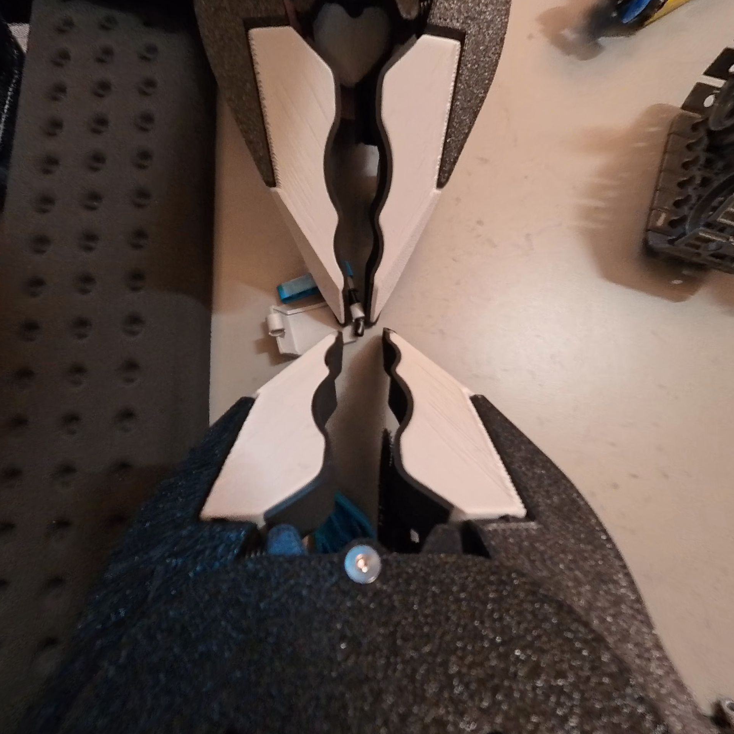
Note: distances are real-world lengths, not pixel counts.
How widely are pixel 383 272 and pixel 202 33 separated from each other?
9.0 cm

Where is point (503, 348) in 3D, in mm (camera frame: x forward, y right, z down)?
(157, 69, -9)

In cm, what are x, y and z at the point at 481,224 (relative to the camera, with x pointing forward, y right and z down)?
(16.8, 6.2, -7.8)

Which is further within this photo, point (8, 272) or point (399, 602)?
point (8, 272)

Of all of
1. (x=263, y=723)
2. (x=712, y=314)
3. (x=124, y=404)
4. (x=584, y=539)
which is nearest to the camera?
(x=263, y=723)

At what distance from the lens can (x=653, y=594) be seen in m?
0.14

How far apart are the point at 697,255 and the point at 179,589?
22.2 cm

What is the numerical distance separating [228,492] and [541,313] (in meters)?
0.16

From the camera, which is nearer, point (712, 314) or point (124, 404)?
point (124, 404)

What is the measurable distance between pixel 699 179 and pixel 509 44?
132 millimetres

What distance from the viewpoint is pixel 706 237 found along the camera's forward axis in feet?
0.43

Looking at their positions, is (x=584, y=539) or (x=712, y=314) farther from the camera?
(x=712, y=314)

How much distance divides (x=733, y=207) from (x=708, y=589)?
0.16 m

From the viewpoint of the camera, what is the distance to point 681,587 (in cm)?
13.7

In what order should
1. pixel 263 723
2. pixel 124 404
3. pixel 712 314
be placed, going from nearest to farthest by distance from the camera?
pixel 263 723, pixel 124 404, pixel 712 314

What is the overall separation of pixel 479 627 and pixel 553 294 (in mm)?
160

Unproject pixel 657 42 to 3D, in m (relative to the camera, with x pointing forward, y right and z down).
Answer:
(0.183, 0.172, -0.193)

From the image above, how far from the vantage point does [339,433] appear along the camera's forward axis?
0.15 metres

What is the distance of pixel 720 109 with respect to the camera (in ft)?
0.53

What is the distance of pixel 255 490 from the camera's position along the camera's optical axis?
0.221 ft

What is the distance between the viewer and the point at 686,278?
16.0 centimetres

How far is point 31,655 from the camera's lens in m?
0.12

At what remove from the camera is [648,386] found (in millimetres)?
152
